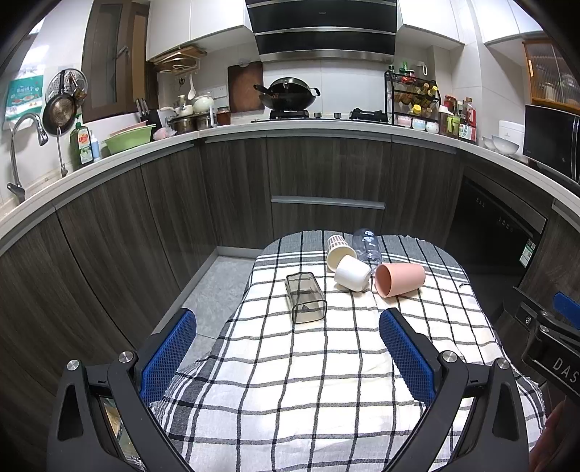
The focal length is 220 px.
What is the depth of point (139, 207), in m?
0.704
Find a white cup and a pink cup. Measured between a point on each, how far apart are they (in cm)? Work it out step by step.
White cup: pixel (353, 274), depth ≈ 44.2 cm
Pink cup: pixel (393, 279), depth ≈ 40.6 cm
Offset in the image plane ≈ 7.6 cm
Depth offset = 44.2 - 40.6 = 3.6 cm
Straight-line distance = √(offset in the image plane² + depth offset²) = √(7.6² + 3.6²) = 8.4 cm
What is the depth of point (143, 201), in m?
0.717
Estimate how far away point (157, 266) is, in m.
0.836
